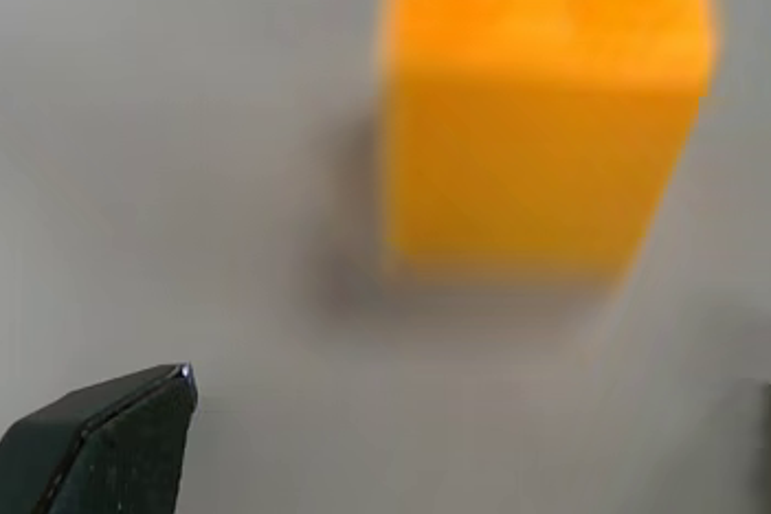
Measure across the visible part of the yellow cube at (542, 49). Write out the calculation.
Physical size ≈ 3.4 cm
Edge pixels: (383, 49), (714, 49)
Size in the image = 714 - 383 = 331 px
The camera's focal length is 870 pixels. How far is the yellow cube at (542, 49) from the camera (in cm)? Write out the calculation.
Depth = focal length · physical size / size in the image = 870 · 3.4 / 331 = 8.9 cm
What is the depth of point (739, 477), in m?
0.105
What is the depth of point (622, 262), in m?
0.114
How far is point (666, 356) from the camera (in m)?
0.112
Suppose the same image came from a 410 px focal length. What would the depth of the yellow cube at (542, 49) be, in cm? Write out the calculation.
Depth = focal length · physical size / size in the image = 410 · 3.4 / 331 = 4.2 cm
